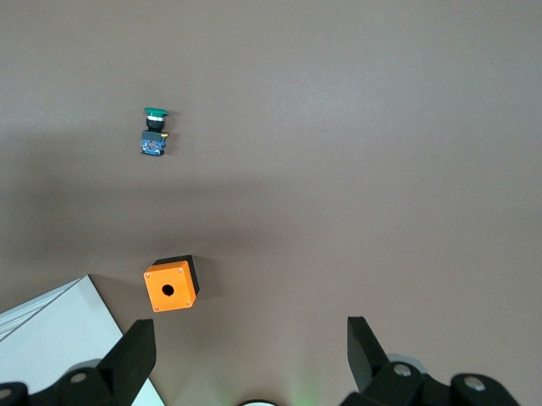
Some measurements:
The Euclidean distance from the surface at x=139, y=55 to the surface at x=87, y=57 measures 90 mm.
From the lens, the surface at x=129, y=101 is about 573 mm away.
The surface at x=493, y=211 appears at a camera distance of 604 mm.
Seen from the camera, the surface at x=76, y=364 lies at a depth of 528 mm.
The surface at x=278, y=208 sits 610 mm from the camera.
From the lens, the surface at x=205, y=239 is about 625 mm away.
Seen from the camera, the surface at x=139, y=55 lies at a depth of 556 mm.
